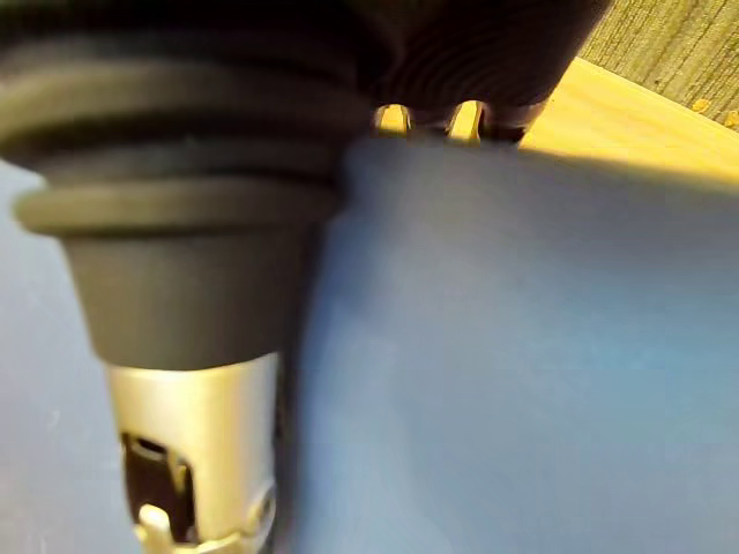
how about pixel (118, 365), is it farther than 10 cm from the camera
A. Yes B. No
B
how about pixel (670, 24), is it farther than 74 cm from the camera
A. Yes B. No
B
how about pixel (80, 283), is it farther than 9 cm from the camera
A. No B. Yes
A
